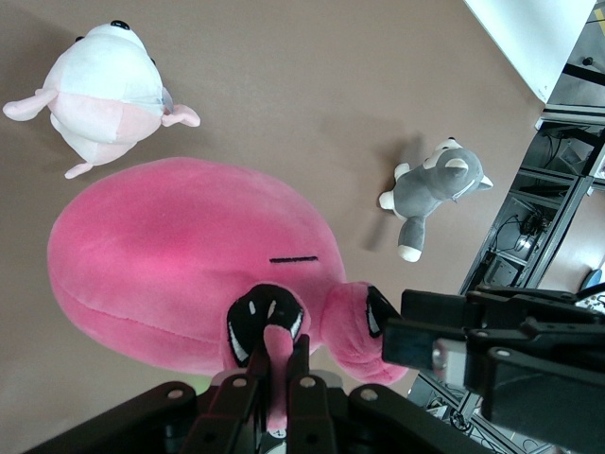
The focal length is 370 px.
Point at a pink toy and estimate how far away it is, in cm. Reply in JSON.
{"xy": [185, 260], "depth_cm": 19.5}
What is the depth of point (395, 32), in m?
0.686
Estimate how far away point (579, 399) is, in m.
0.139
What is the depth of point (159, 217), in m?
0.200
